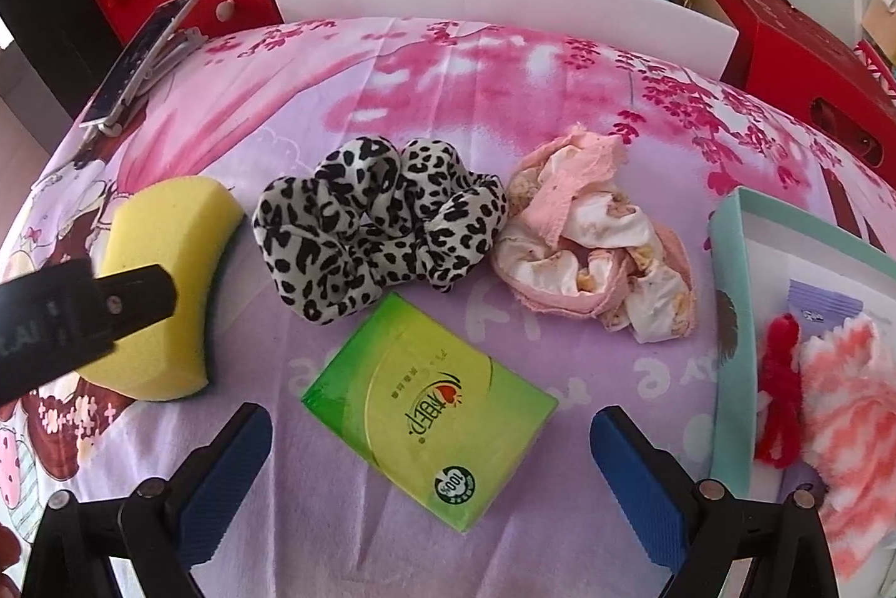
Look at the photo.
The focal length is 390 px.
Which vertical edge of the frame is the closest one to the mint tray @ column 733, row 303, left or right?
Right.

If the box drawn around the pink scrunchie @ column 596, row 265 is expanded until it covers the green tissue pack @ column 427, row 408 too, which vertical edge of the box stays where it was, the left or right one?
Right.

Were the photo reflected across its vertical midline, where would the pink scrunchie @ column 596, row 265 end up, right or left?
Left.

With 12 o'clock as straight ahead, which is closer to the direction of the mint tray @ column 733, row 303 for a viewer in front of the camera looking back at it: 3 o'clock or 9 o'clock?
9 o'clock.

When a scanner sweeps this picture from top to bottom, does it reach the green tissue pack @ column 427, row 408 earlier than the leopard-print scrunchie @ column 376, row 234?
No.

